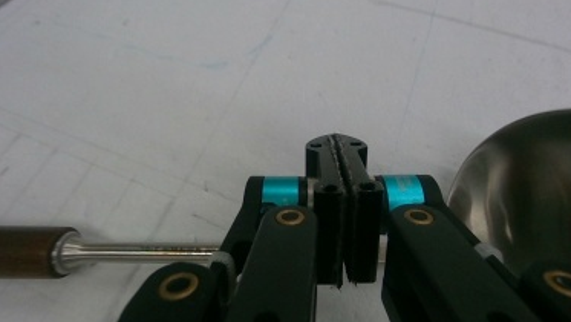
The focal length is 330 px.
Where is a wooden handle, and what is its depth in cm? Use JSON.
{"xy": [13, 249], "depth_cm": 11.2}
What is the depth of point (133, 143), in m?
0.142
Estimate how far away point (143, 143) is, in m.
0.142
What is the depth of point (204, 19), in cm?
17.2
